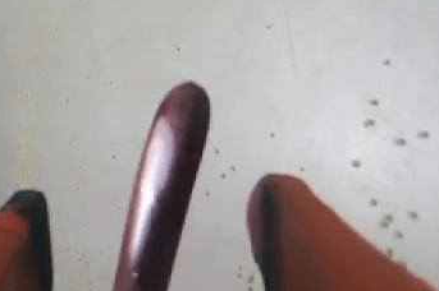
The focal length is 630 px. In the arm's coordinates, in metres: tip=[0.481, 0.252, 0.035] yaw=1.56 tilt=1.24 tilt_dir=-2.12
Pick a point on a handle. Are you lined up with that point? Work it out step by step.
Handle: pixel (169, 140)
Where the gripper would land, going straight down: (156, 240)
Error right in the picture ≈ 0.008 m
Error up in the picture ≈ 0.019 m
Picture right, in the arm's axes = (cos(yaw), sin(yaw)) = (cos(1.56), sin(1.56)) = (0.011, 1.000)
Picture up, in the arm's axes = (-sin(yaw), cos(yaw)) = (-1.000, 0.011)
Move = error right × picture right + error up × picture up = 0.008 × (0.011, 1.000) + 0.019 × (-1.000, 0.011) = (-0.019, 0.008) m
New position = tip + move = (0.481, 0.252) + (-0.019, 0.008) = (0.462, 0.260) m
Length of the move = √((-0.019)² + 0.008²) = 0.021 m
Lined up (within 0.02 m)? 0.021 ≥ 0.02, so no
